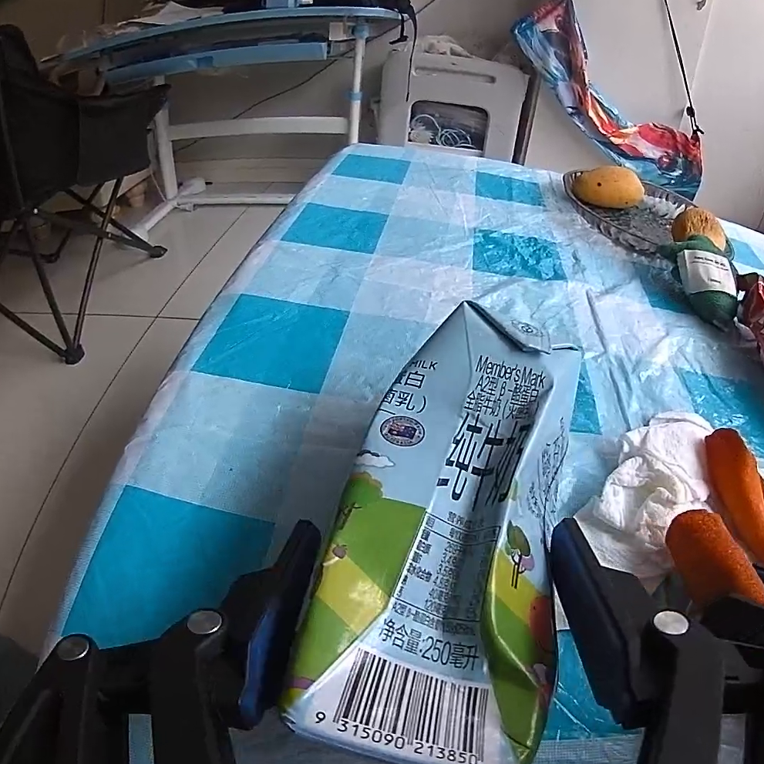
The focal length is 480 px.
the crushed light-blue milk carton how wide
A: 0.088 m B: 0.168 m C: 0.046 m

C

Tell me how far into the scene the crushed light-blue milk carton sits, measured from the camera.
A: 0.053 m B: 0.098 m

B

The desk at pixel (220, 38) is how far from the camera?
A: 1.139 m B: 0.718 m

B

